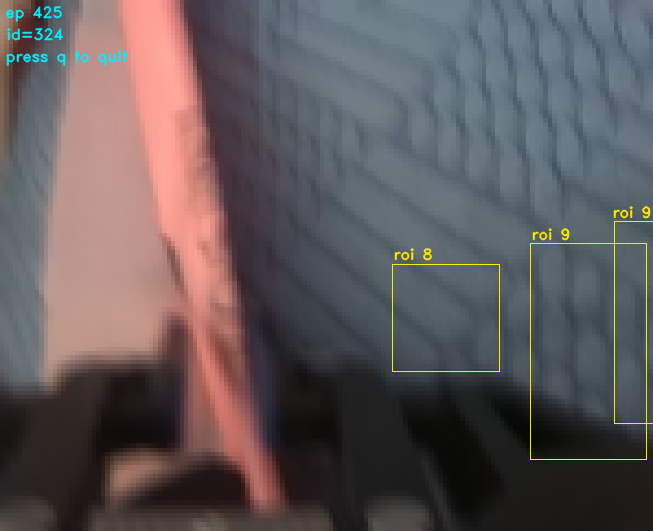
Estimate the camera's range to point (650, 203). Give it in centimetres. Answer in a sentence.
I'd estimate 13.6 centimeters.
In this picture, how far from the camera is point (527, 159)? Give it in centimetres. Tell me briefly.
15.9 centimeters, roughly.
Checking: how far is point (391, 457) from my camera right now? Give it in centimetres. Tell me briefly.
About 7.3 centimeters from the camera.
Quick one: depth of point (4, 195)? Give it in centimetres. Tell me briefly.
35.2 centimeters.
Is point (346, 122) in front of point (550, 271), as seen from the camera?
nope
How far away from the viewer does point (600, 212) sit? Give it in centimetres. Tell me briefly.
Around 14.4 centimeters.
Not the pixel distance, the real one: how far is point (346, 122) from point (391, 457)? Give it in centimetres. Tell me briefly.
Looks like 13.9 centimeters.
